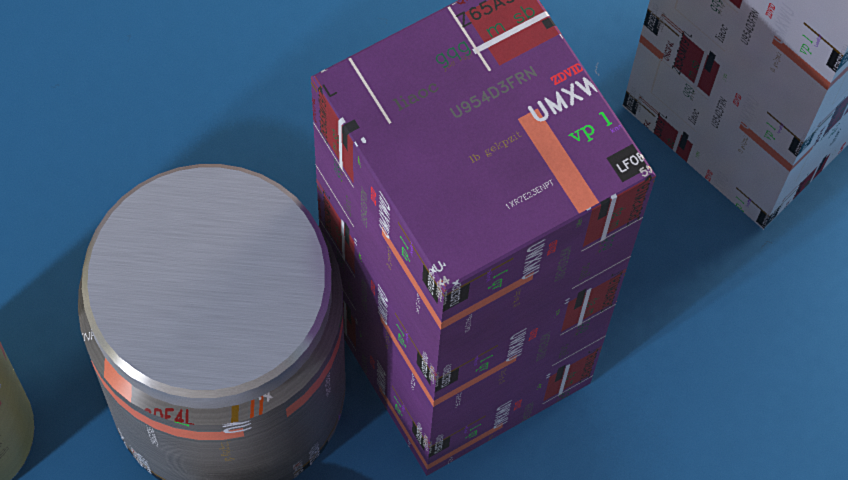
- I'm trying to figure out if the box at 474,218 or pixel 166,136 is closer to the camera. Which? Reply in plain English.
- It looks like the box at 474,218 is nearer.
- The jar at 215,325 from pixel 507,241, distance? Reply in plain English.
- approx 0.116 m
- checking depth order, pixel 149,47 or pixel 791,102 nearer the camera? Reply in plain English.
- Pixel 791,102 is closer to the camera.
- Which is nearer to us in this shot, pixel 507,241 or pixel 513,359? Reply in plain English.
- Should be pixel 507,241.
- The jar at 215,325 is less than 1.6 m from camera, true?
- yes
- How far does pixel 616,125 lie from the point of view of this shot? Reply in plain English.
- 0.631 m, roughly.
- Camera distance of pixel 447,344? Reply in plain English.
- Roughly 0.662 m.
